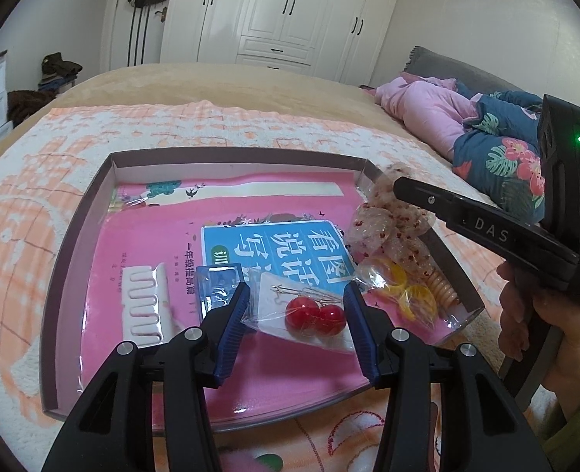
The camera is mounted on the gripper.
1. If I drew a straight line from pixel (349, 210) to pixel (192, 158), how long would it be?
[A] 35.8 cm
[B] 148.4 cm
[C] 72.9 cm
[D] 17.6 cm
[D]
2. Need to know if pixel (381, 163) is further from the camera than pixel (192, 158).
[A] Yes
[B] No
[A]
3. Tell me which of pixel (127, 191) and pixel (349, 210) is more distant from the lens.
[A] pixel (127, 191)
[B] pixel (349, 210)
[B]
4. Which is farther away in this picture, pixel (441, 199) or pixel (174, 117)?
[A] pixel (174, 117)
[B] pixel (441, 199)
[A]
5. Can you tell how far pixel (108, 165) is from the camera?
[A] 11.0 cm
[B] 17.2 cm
[B]
